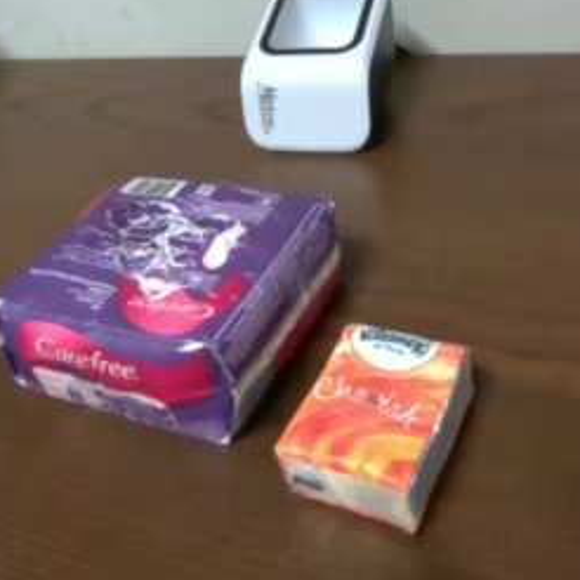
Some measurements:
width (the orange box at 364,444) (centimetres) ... 5.4
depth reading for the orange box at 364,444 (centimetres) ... 27.0
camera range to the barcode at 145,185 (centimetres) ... 39.8
